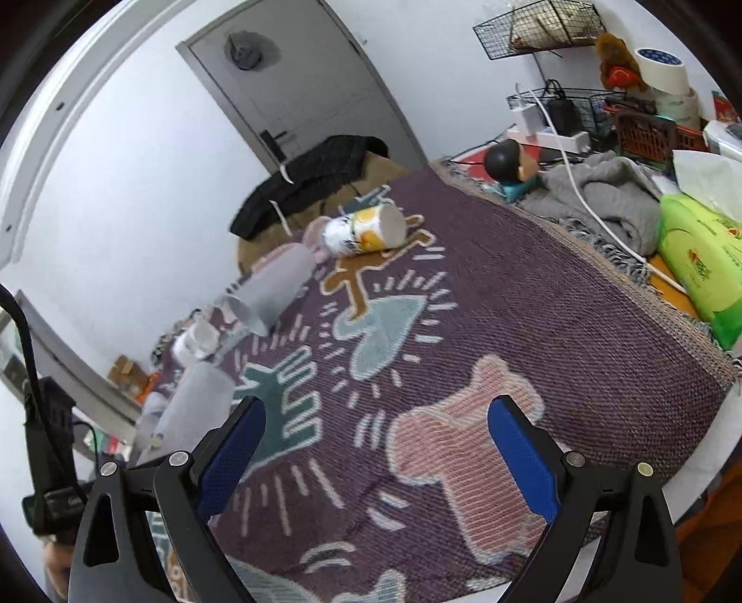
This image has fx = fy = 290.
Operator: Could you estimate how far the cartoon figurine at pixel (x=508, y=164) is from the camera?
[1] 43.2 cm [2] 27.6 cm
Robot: 2
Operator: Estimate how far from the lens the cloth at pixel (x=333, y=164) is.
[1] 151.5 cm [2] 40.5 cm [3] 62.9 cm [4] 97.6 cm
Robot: 3
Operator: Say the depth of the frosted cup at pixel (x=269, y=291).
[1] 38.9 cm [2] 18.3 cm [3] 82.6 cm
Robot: 1
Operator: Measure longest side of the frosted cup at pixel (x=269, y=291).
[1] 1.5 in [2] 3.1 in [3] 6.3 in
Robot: 3
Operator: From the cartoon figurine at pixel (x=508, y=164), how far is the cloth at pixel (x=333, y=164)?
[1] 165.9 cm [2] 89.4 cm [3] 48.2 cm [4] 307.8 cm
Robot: 3
